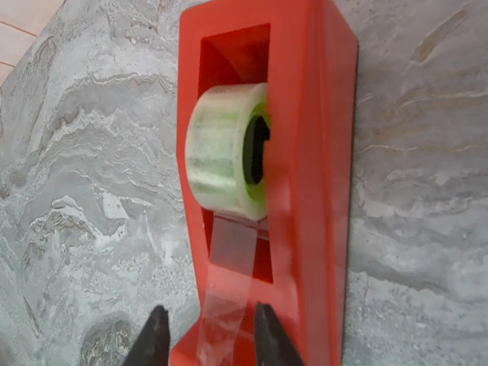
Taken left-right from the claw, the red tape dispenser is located 1.8 cm to the right.
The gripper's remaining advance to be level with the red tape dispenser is 5.6 cm.
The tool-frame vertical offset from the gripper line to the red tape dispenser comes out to 7.2 cm up.
